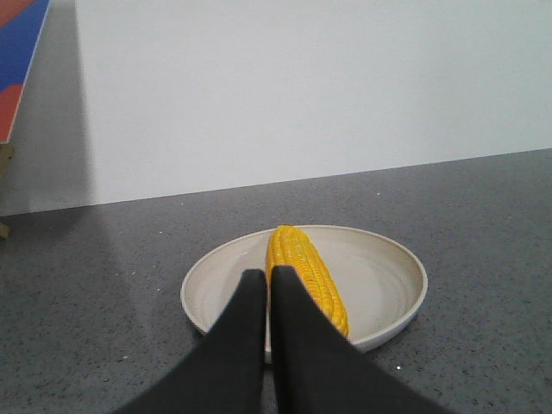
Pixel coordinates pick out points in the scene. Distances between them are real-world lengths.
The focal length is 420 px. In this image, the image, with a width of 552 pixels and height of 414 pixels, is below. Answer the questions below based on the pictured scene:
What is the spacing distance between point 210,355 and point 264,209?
1.636 ft

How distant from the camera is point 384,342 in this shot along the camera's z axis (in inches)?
10.97

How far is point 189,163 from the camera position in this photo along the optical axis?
689 mm

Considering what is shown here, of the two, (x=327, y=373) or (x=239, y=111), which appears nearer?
(x=327, y=373)

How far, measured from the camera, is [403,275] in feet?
1.145

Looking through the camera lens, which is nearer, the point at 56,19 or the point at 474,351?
the point at 474,351

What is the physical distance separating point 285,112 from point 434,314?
431 mm

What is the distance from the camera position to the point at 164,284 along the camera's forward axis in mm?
401

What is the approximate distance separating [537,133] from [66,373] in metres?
0.758

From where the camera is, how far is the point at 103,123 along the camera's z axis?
26.13 inches

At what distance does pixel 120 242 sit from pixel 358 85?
16.72 inches

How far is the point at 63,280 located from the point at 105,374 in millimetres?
177

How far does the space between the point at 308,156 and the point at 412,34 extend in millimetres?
244

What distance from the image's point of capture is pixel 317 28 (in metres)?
0.647

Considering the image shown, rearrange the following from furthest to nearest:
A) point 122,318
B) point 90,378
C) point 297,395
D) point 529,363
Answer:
1. point 122,318
2. point 90,378
3. point 529,363
4. point 297,395

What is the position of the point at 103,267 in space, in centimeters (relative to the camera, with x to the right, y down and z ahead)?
(-17.1, 8.4, 45.1)

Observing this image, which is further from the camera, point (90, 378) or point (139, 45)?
point (139, 45)

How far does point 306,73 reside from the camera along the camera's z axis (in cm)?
66.4

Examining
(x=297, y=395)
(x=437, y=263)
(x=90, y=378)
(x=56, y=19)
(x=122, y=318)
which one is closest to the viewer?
(x=297, y=395)

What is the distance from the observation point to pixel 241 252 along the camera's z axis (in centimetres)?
41.5

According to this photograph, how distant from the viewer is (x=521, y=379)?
0.248 meters

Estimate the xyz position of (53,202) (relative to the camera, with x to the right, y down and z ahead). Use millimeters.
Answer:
(-341, 22, 689)

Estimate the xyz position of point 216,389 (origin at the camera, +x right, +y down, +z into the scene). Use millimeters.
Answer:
(-7, 29, 61)
